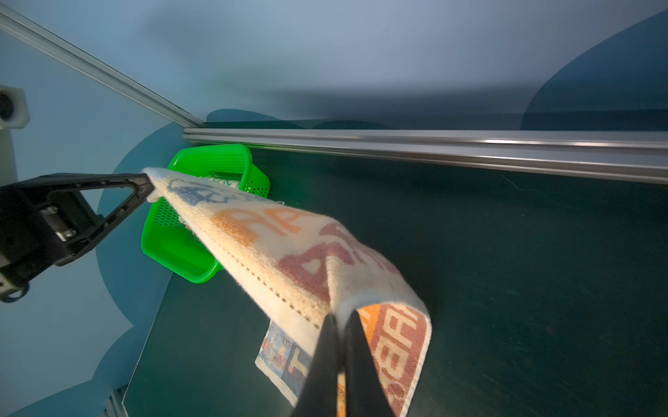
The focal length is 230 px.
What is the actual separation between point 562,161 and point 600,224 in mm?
97

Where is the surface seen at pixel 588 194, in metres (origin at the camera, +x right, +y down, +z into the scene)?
(0.281, 0.000, 0.259)

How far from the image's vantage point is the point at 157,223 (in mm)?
634

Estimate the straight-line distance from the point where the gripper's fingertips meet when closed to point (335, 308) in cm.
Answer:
1.2

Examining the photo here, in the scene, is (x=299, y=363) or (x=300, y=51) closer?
(x=300, y=51)

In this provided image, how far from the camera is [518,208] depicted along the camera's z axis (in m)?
0.289

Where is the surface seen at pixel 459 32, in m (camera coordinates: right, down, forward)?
(0.110, -0.135, 0.209)

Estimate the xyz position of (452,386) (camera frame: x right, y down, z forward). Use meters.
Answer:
(0.136, 0.209, 0.271)

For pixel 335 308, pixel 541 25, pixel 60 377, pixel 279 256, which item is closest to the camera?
pixel 335 308

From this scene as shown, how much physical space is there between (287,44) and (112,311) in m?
0.775

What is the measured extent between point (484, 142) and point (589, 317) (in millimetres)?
192

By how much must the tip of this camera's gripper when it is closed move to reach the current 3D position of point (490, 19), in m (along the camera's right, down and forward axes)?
(0.128, -0.184, 0.096)

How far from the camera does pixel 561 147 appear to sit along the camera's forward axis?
219 millimetres

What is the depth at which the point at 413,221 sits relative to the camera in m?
0.353

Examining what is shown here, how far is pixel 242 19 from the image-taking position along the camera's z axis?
0.922ft

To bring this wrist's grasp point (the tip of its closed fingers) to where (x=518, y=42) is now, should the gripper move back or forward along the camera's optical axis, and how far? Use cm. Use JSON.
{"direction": "forward", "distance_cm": 10.8}

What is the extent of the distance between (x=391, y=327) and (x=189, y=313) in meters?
0.514

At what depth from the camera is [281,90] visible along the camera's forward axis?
398 millimetres

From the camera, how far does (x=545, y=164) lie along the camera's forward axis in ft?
0.747

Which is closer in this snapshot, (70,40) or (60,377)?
(70,40)

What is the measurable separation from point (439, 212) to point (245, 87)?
0.389 meters

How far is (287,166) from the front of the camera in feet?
1.779

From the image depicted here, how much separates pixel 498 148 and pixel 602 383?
225 mm

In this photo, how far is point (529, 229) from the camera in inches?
10.91

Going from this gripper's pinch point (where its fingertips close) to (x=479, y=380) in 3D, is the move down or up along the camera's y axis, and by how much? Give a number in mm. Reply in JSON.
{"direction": "down", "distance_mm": 144}

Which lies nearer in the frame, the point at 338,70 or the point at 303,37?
the point at 303,37

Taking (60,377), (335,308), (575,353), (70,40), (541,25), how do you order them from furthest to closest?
(60,377) > (70,40) > (575,353) > (541,25) > (335,308)
